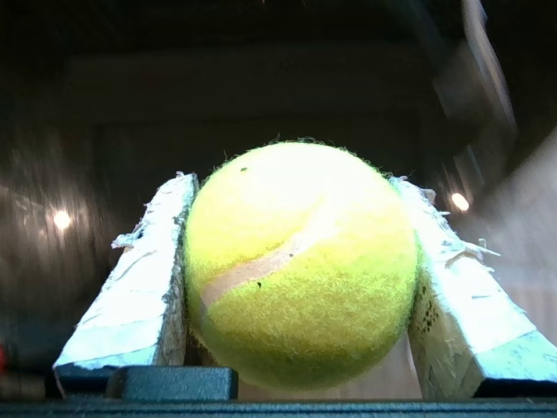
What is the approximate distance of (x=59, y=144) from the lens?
0.291m

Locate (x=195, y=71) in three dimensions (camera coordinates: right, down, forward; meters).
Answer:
(-0.068, -0.111, 0.299)

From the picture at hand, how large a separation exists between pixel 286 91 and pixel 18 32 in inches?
8.72

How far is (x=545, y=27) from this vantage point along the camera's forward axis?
1.013 ft

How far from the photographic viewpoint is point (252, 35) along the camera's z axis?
11.82 inches

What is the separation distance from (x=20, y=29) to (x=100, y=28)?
64 millimetres

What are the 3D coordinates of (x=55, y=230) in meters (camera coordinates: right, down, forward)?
(-0.180, 0.018, 0.289)

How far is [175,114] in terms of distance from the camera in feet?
0.981

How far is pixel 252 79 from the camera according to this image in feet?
0.989

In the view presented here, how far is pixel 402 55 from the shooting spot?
304 mm

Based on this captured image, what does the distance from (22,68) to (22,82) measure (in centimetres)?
1.1

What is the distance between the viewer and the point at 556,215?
0.745 metres

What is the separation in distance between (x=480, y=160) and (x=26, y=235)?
0.370 meters

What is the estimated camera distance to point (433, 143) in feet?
1.002

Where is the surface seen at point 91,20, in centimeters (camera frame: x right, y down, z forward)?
(-15.2, -15.3, 29.4)

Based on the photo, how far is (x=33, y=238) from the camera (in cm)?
28.8

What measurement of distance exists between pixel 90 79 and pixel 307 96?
177 mm

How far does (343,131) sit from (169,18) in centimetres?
16.9
